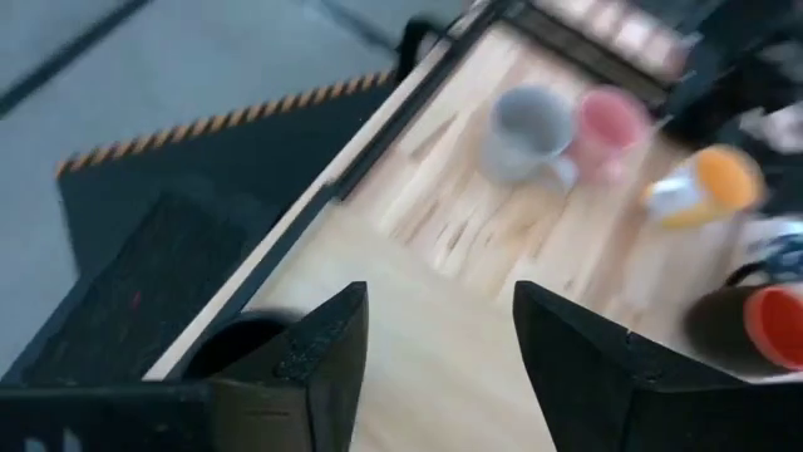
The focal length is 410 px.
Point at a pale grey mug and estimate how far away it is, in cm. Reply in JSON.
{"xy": [531, 131], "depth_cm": 57.3}
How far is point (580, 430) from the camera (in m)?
0.074
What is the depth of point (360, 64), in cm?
170.9
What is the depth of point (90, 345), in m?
1.145
